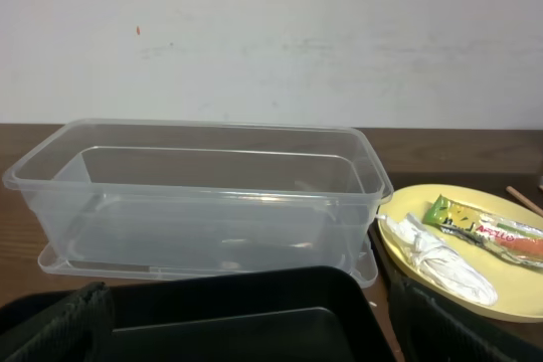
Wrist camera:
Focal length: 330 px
What is the black tray at 256,312's position relative to the fingertips, in the tool frame? A rough figure will do. Reply in plain English. It may not be in the frame, in which case answer "missing".
Answer: 0 inches to the right, 6 inches down and 5 inches forward, gripper frame.
